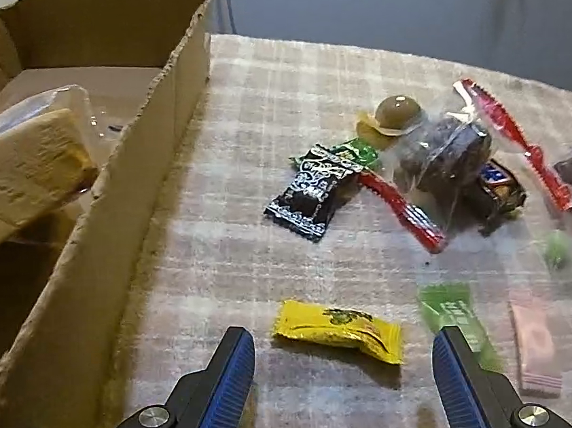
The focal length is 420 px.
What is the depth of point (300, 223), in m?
0.19
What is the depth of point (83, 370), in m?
0.10
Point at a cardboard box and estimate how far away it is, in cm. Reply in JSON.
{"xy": [135, 212], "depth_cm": 14.1}
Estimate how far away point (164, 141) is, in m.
0.17
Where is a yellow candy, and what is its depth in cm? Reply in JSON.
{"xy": [339, 331], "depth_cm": 14.1}
